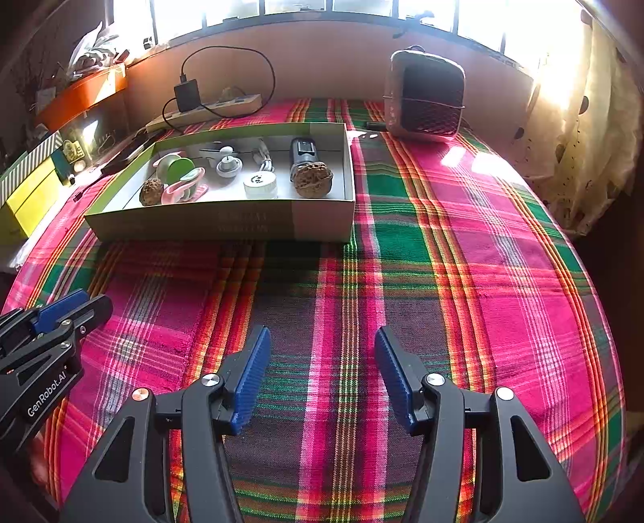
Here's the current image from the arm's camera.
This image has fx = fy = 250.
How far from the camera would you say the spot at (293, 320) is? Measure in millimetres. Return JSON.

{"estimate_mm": 133}

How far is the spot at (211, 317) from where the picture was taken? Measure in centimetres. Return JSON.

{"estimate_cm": 13.3}

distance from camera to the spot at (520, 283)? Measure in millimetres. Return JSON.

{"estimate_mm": 146}

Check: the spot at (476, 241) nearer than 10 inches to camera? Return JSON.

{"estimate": true}

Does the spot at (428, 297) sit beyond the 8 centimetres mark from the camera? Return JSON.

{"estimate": true}

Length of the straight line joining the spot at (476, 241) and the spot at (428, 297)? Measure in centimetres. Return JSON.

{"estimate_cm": 8.0}

